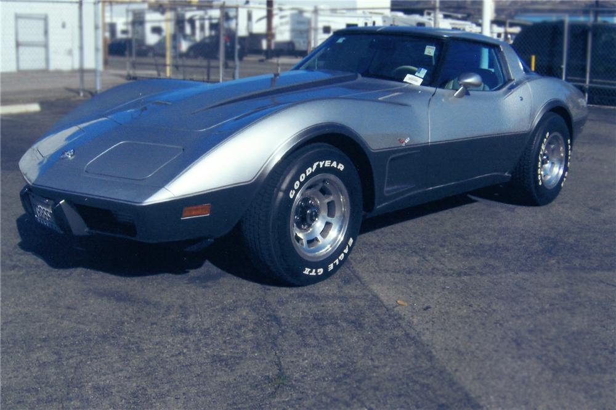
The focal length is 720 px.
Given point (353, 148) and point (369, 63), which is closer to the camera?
point (353, 148)

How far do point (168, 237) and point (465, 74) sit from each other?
7.73ft

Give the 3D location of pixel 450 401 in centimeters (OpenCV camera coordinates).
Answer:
(53, 73, 270)

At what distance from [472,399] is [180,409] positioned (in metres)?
1.09

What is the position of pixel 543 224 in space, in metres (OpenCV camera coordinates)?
(1.72, 0.14, 5.28)

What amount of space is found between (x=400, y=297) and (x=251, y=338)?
0.89 metres

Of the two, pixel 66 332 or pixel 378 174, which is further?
pixel 378 174

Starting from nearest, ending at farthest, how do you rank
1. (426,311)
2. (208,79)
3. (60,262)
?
(426,311) → (60,262) → (208,79)

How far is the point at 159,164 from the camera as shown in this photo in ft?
11.5

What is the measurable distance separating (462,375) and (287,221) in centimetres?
124

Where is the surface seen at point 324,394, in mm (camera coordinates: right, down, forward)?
(65, 728, 2785)

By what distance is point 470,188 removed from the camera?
16.6ft

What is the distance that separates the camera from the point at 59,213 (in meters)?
3.59

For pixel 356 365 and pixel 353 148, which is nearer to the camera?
pixel 356 365

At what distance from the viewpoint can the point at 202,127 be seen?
3.70 meters

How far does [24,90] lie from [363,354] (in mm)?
15162

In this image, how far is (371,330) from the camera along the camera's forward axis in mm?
3359

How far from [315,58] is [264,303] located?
2.39 m

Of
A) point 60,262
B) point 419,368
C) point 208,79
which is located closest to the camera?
point 419,368

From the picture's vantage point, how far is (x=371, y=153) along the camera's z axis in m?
4.12

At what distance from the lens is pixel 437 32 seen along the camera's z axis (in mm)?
5156

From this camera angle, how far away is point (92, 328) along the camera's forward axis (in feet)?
11.4

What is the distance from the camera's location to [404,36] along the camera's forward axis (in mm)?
5160
